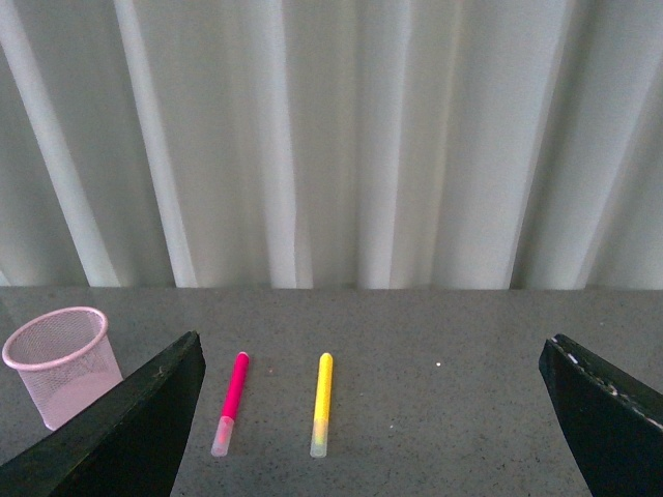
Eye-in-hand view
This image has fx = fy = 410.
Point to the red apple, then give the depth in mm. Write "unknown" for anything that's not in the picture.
unknown

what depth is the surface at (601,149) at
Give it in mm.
~538 millimeters

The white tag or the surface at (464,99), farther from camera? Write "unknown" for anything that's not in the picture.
unknown

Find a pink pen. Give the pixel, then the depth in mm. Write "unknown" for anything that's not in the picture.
(230,400), 441 millimeters

